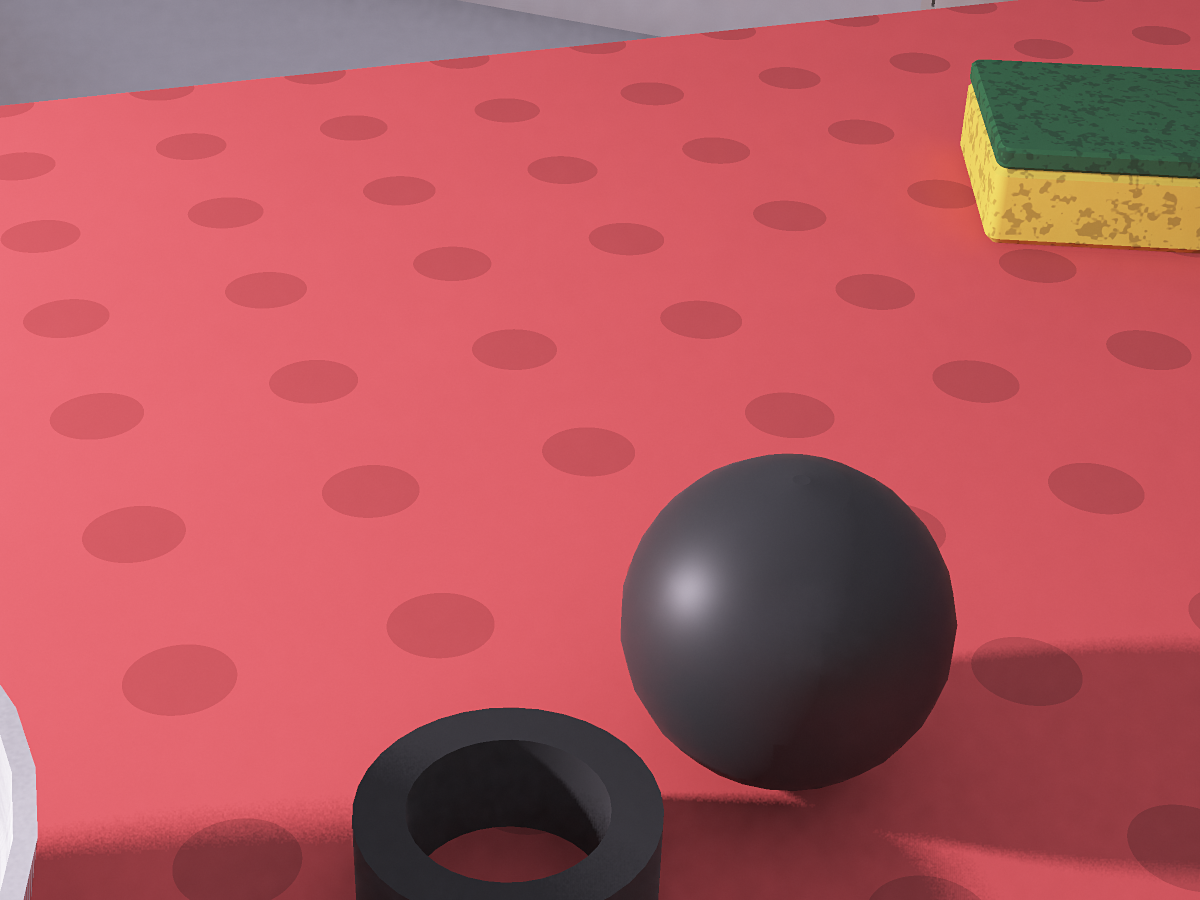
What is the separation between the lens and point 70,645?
1.137 ft

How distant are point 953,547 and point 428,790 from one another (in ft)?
0.455

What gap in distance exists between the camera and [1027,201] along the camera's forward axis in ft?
1.650

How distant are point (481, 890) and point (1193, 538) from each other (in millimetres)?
192

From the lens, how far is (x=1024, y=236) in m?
0.508

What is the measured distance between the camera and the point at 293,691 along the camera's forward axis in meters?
0.337

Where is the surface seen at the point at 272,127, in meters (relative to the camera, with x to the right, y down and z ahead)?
(-0.101, -0.100, 0.568)

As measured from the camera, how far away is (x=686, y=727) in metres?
0.298

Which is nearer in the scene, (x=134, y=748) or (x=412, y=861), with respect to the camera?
(x=412, y=861)

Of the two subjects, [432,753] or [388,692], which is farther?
[388,692]

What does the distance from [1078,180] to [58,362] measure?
27.1 cm

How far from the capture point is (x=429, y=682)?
34.1 cm

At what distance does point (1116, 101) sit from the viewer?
0.529 meters

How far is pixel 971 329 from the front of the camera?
467 mm

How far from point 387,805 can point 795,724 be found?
0.213ft

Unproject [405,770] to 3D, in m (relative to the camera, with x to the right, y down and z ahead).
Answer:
(-0.031, 0.051, 0.292)
